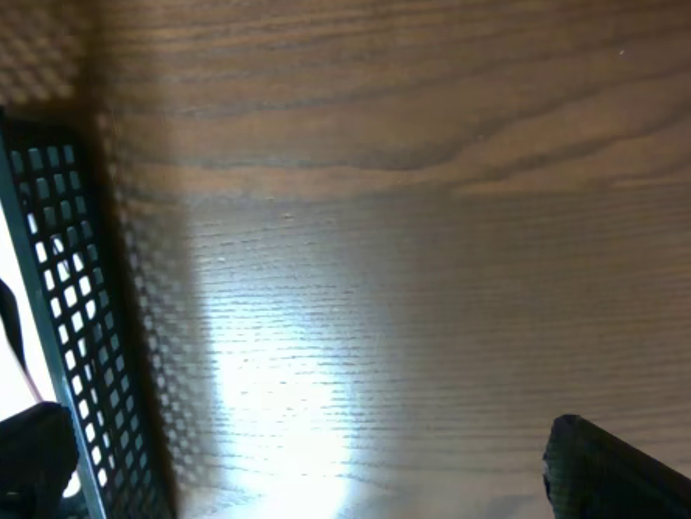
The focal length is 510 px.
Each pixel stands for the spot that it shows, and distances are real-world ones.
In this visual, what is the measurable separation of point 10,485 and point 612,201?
264 millimetres

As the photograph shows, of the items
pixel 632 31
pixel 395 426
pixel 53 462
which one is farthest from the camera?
pixel 395 426

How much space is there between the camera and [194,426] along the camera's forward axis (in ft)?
0.97

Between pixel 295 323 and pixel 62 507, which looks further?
pixel 62 507

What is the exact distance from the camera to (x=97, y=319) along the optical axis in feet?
0.78

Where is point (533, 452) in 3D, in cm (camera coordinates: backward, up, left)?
(-29.5, -11.1, -10.7)

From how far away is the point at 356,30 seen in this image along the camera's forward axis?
235 mm

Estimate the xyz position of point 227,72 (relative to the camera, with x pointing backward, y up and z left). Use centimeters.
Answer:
(-24.1, 9.1, 5.8)

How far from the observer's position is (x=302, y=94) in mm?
243

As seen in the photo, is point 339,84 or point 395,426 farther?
point 395,426

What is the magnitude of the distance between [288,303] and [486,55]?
0.16m

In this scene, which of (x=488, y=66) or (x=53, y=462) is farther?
(x=488, y=66)

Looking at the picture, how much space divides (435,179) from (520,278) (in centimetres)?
6.9

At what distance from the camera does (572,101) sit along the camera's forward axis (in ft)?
0.79

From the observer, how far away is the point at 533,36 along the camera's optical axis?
23.5 centimetres

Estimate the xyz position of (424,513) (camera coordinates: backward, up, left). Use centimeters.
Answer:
(-30.9, -15.5, -4.8)

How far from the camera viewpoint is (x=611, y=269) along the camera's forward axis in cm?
26.4

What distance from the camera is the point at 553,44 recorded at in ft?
0.77

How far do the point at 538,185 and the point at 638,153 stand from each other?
0.05 m

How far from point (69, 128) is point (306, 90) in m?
0.12

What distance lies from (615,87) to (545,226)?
0.07 meters

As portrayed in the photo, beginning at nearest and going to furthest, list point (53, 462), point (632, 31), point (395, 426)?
1. point (53, 462)
2. point (632, 31)
3. point (395, 426)

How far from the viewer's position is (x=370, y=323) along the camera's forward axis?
0.904 ft
